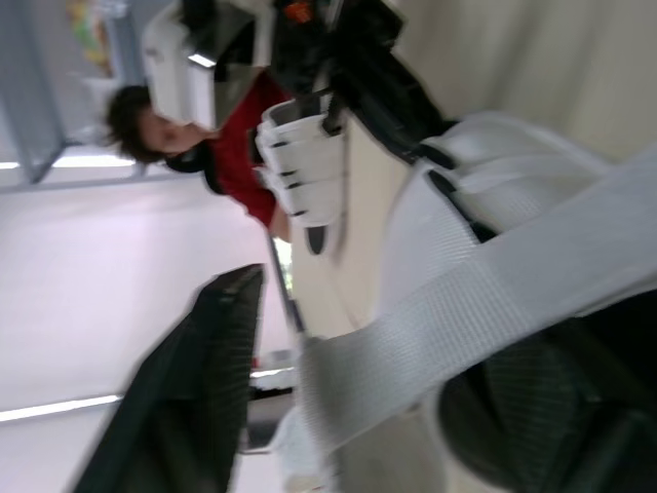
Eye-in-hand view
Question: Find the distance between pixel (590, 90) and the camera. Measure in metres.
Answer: 0.129

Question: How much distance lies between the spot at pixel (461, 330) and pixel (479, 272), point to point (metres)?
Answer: 0.012

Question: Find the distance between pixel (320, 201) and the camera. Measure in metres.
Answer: 0.394

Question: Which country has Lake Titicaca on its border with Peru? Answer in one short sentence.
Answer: Bolivia shares Lake Titicaca with Peru.

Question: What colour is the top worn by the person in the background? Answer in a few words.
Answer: Red and black

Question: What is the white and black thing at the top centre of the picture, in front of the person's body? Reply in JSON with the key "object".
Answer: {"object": "robot arm with a gripper"}

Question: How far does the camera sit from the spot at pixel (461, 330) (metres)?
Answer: 0.076

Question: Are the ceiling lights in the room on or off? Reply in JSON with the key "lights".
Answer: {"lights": "on"}

